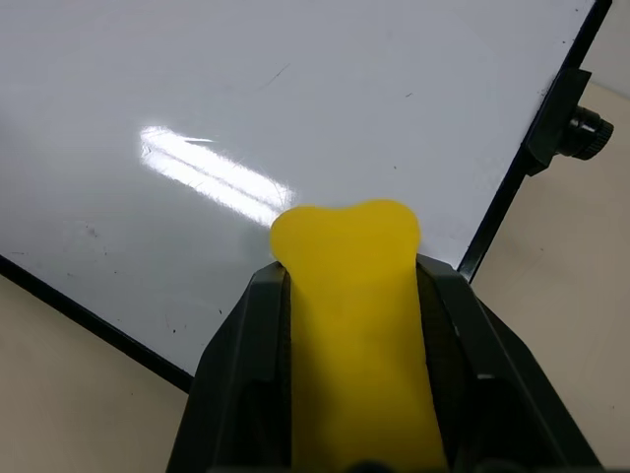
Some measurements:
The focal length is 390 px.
Need depth of the surface at (119, 189) from the camera. (in mm) Number only. 113
the depth at the surface at (443, 19)? (in mm) Number only. 122
Looking at this photo, what's the depth of the surface at (273, 257)? (in mm) Number only. 109
Is the surface at (372, 181) more than 47 mm from where the picture was taken? Answer yes or no. Yes
If I drew a straight line from the surface at (372, 181) to the surface at (548, 57), how long would it be? (in mm) Number only. 70
I'd like the distance from the camera to the surface at (410, 80). (in mm) Number only. 119
What's the depth to the surface at (548, 57)? (in mm) Number only. 120
